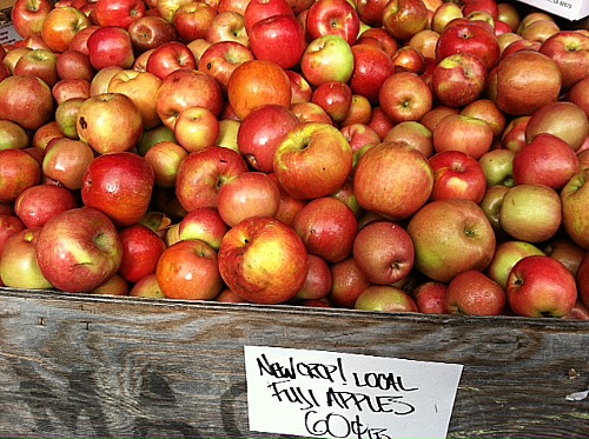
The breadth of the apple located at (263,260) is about 8.0 centimetres.
